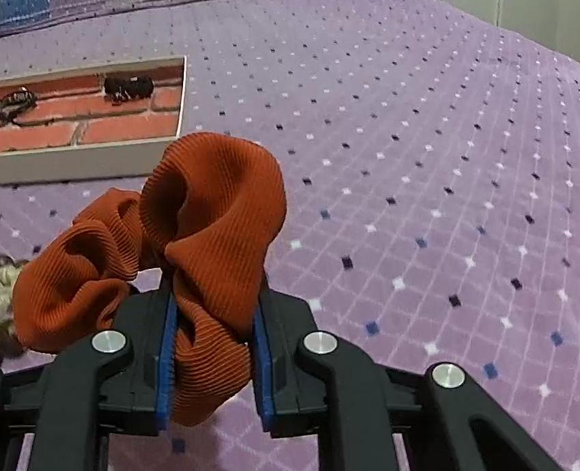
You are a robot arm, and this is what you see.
distance from camera to point (7, 139):
40cm
sensor-to-point (553, 164) distance:
35cm
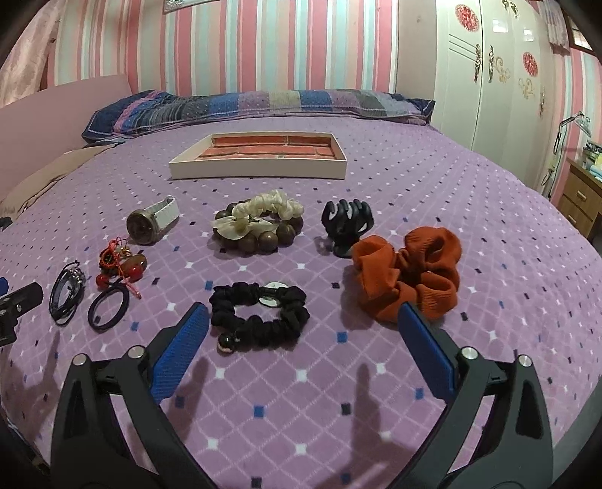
distance from camera to point (416, 192):
35cm
sensor-to-point (442, 139) distance:
85cm
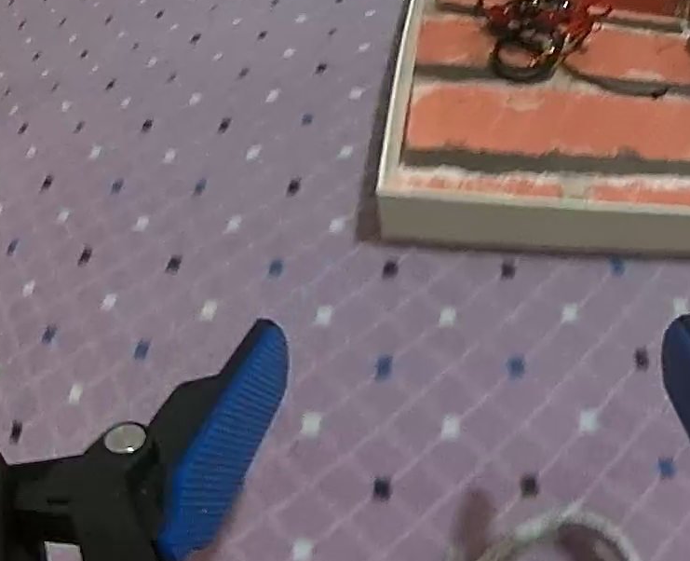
distance from camera to point (566, 285):
24cm
sensor-to-point (231, 45) distance:
38cm
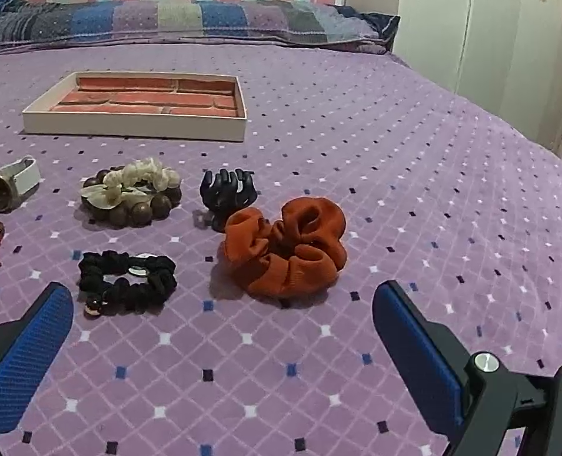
distance from camera to point (472, 286):
29cm
sensor-to-point (97, 12) distance:
102cm
